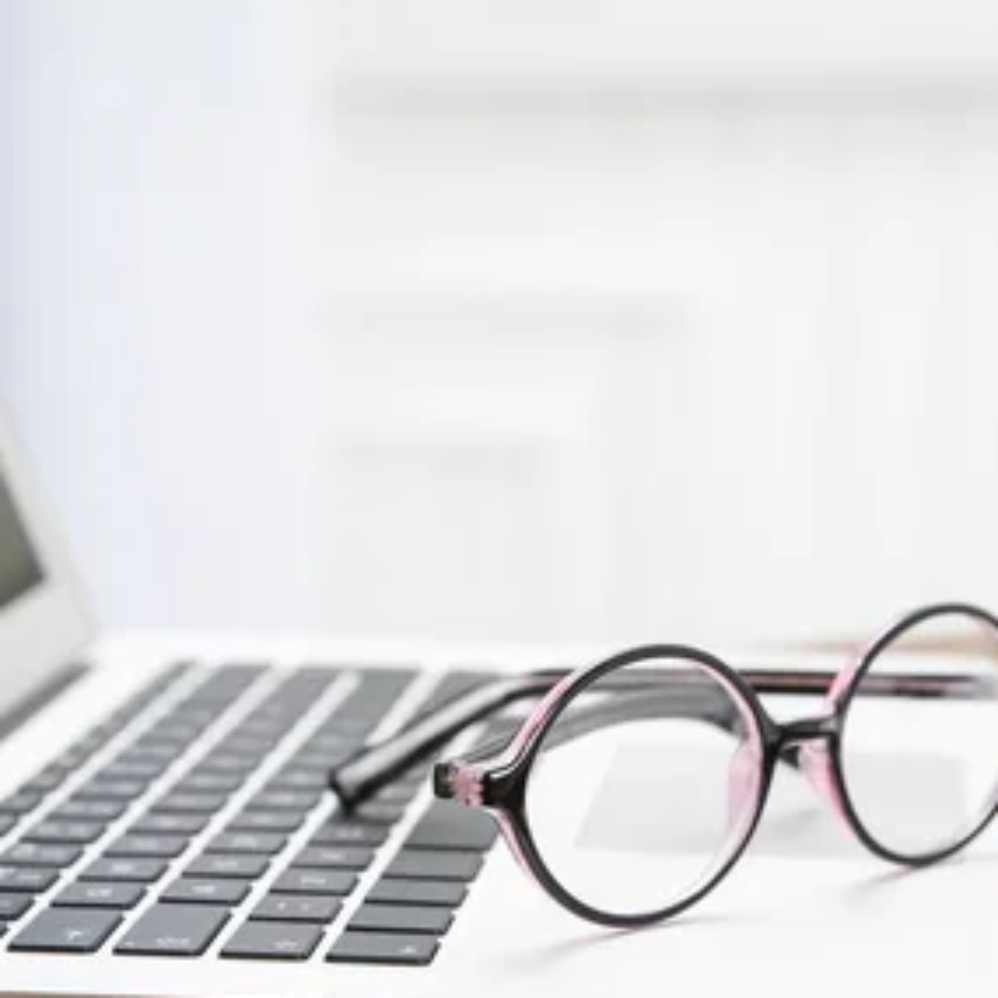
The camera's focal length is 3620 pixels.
Is the width of the round eyeglass lens at pixel (646, 786) above 1 in?
Answer:
yes
Give me the depth of the laptop keyboard at pixel (208, 835).
Answer:
27.6 in
